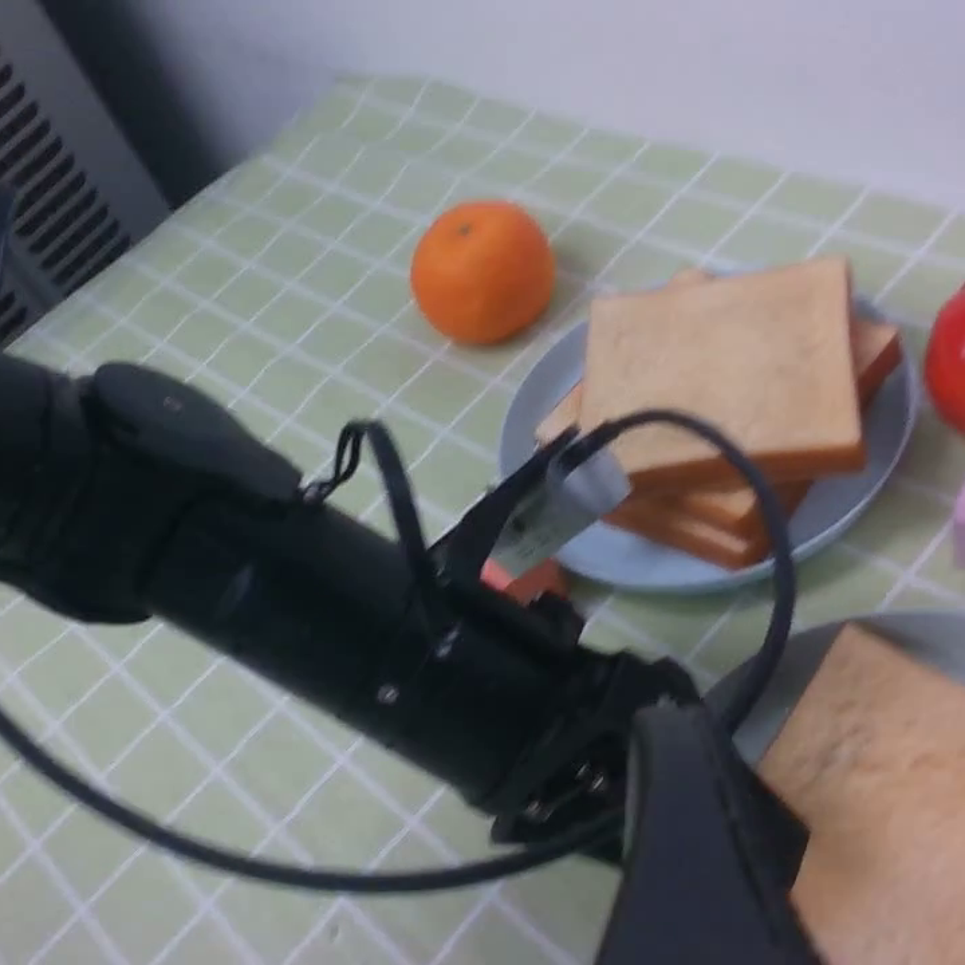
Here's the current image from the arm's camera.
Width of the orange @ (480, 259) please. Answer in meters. approx. 0.075 meters
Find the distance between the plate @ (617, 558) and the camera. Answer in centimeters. approx. 53.7 centimeters
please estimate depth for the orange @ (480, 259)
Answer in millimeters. approx. 625 millimeters
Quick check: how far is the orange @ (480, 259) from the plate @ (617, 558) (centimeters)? approx. 18.2 centimeters
